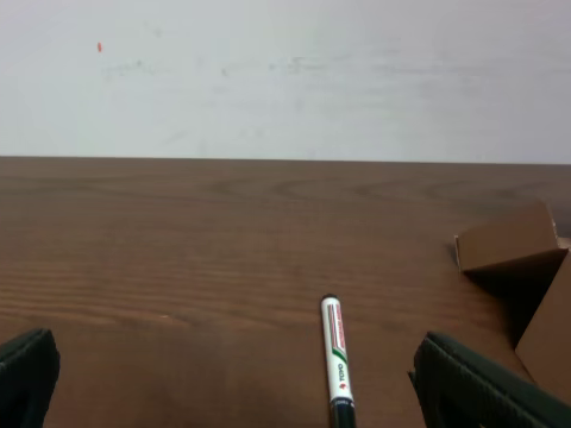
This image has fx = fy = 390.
**Question:** Along the gripper's pointing direction, how far is the fingertip plane from the box at <510, 249>?
**Answer:** Along where the gripper points, the separation between its tips and the box at <510, 249> is 0.191 m.

**Question:** does the gripper need to shift right to line up with the box at <510, 249>
Answer yes or no.
**Answer:** Yes.

